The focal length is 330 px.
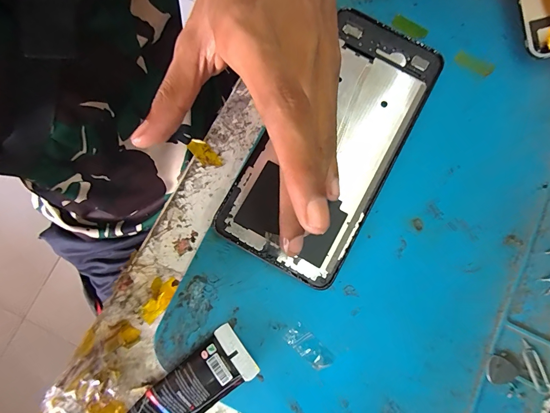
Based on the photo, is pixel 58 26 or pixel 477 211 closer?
pixel 477 211

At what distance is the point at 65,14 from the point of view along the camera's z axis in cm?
21.5

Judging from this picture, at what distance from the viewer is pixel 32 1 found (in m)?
0.19

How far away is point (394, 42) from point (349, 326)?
171 mm

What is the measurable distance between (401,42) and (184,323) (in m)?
0.21

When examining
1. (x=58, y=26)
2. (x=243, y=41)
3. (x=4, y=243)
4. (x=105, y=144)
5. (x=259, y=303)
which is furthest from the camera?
(x=4, y=243)

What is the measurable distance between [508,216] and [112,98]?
31.4 centimetres

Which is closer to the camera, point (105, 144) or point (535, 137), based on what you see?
point (535, 137)

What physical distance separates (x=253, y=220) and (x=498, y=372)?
0.15 metres

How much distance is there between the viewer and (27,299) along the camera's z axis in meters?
1.06

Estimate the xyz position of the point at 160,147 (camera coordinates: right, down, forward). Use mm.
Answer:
(-132, -68, 380)

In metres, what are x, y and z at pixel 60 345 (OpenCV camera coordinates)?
(-0.652, 0.424, 1.004)

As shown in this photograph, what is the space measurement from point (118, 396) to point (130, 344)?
0.03m

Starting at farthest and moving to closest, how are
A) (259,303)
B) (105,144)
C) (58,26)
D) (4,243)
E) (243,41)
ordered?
(4,243)
(105,144)
(58,26)
(259,303)
(243,41)

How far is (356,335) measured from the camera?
0.581 feet

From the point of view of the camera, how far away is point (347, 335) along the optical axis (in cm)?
17.7

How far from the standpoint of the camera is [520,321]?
0.582ft

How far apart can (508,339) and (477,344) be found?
17 millimetres

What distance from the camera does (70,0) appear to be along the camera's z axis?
8.29 inches

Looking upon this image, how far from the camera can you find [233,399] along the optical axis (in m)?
0.17

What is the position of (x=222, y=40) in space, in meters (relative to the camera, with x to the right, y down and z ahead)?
(-0.020, -0.064, 0.127)

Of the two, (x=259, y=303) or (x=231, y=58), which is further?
(x=259, y=303)

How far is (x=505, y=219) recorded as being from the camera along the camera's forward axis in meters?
0.19
